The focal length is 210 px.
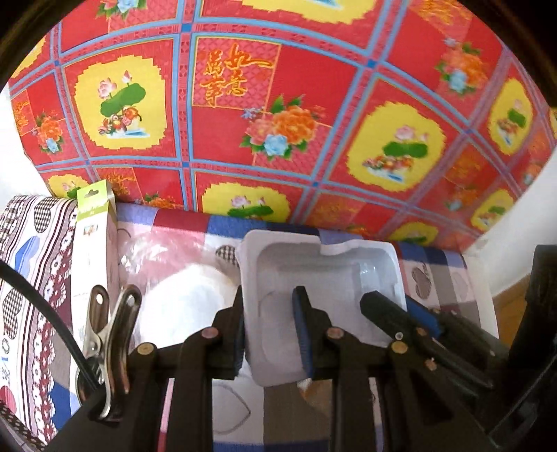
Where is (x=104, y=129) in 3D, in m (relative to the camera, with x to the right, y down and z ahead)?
(-0.177, -0.116, 0.157)

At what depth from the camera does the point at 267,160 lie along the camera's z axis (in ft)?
0.688

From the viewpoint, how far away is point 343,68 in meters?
0.123

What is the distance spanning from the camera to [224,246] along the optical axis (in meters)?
0.253

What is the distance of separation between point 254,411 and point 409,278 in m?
0.282

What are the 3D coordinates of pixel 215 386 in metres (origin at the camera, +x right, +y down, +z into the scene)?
(-0.052, 0.143, 0.166)

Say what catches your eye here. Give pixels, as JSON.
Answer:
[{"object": "black cable", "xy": [42, 306]}, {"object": "metal spring clip", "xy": [108, 330]}, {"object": "crumpled clear plastic bag", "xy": [181, 278]}]

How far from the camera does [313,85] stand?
140mm

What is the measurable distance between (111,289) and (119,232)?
93 millimetres

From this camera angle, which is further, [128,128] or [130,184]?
[130,184]

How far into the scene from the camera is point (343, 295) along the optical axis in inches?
5.71

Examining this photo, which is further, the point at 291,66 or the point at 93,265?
the point at 93,265

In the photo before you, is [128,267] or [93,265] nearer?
[93,265]

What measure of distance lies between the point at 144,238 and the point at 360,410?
270mm

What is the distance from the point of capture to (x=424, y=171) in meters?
0.200

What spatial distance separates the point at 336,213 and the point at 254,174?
0.123 m

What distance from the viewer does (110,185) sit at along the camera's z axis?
22.4 cm

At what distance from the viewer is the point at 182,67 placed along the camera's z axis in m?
0.121
